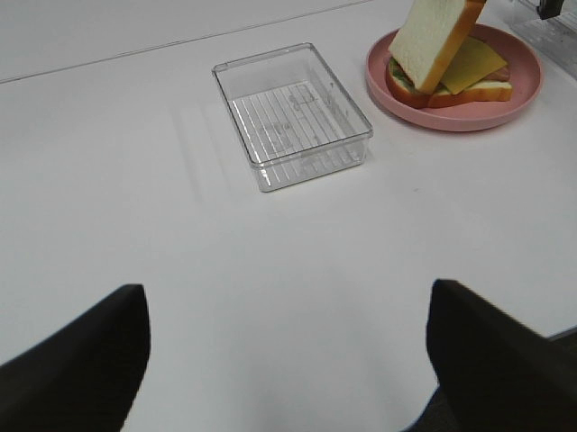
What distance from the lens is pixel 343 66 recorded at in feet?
2.036

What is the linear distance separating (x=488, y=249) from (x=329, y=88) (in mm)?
258

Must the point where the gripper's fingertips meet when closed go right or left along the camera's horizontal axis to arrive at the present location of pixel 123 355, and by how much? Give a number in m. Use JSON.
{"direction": "left", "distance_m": 0.037}

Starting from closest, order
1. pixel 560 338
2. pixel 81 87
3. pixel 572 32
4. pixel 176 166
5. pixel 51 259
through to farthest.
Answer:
pixel 560 338 < pixel 51 259 < pixel 176 166 < pixel 572 32 < pixel 81 87

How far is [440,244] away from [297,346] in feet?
0.546

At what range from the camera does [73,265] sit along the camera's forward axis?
429 millimetres

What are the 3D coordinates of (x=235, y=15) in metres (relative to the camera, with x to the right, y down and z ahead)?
(-0.083, -0.294, 0.727)

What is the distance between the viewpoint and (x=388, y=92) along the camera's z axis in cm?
56.2

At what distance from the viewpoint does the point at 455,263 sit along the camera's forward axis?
0.405 meters

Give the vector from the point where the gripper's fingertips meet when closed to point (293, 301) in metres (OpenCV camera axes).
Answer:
(0.006, 0.061, 0.268)

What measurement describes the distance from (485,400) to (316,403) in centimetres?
26.7

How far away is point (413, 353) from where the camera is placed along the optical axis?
0.354 metres

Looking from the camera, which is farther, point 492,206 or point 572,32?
point 572,32

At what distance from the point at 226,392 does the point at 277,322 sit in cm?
6.7

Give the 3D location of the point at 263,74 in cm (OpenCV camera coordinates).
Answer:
(-3.0, -15.9, 57.7)

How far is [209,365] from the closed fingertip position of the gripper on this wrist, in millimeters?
266

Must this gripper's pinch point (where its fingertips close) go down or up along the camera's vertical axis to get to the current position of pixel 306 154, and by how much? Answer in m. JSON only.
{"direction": "up", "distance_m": 0.074}

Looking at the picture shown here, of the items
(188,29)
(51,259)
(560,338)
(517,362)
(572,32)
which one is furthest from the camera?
(188,29)

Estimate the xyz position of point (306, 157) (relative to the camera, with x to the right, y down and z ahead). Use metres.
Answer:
(0.019, -0.040, 0.451)

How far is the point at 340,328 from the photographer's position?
0.371 m

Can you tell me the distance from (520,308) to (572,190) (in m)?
0.157

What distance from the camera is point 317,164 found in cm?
47.1

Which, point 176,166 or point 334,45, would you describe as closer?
point 176,166

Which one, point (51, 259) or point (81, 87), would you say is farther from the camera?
point (81, 87)

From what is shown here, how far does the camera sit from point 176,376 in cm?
35.3

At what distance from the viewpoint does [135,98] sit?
59.8 centimetres

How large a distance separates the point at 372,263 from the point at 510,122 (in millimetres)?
260
